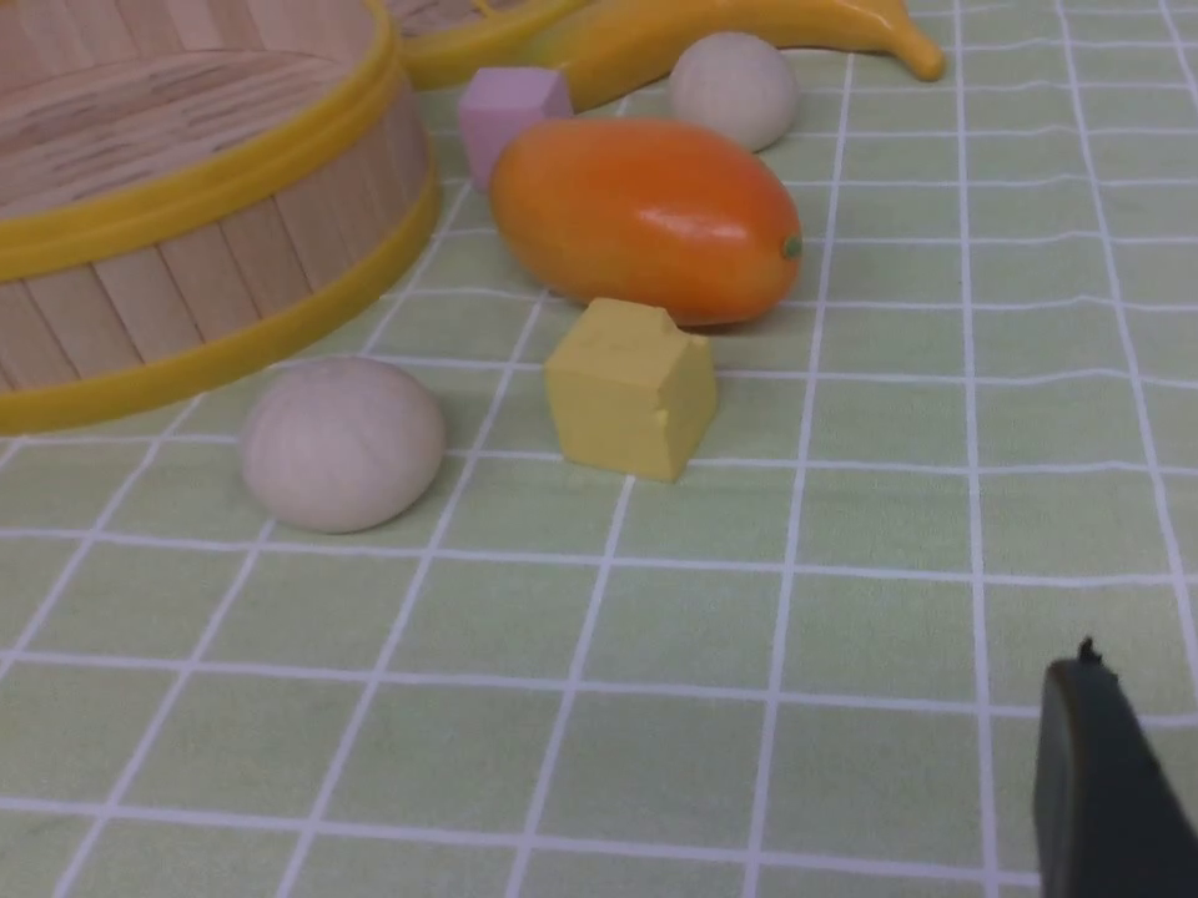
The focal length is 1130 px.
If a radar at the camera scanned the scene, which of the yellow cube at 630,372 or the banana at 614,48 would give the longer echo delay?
The banana.

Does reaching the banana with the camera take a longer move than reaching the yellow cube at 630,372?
Yes.

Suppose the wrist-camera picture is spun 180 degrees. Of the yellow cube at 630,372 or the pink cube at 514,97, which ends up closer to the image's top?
The yellow cube.

